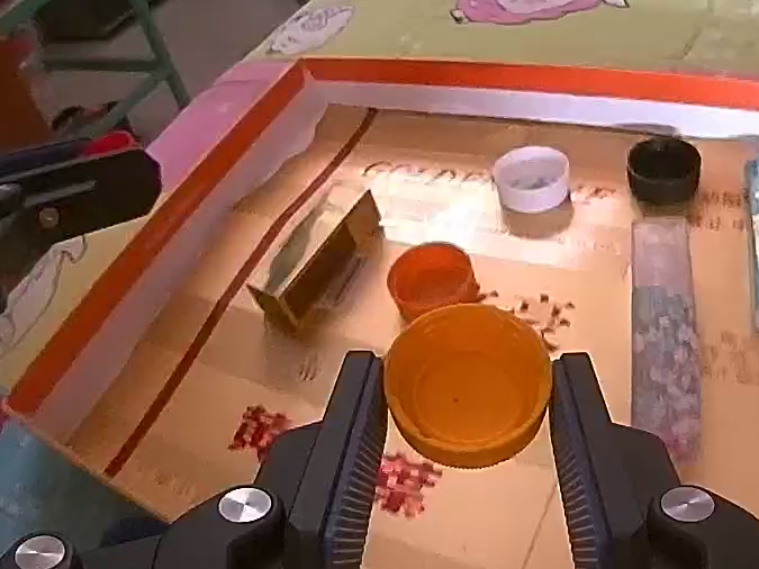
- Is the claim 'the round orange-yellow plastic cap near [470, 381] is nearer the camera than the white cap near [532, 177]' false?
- No.
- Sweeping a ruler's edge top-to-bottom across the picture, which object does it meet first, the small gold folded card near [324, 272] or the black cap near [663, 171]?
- The black cap.
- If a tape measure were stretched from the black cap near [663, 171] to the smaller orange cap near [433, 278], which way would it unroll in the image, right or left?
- Left.
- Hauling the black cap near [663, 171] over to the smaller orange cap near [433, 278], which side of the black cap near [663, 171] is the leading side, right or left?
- Left.
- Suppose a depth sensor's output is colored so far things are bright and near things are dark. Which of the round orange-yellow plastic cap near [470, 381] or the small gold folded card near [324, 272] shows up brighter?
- The small gold folded card.
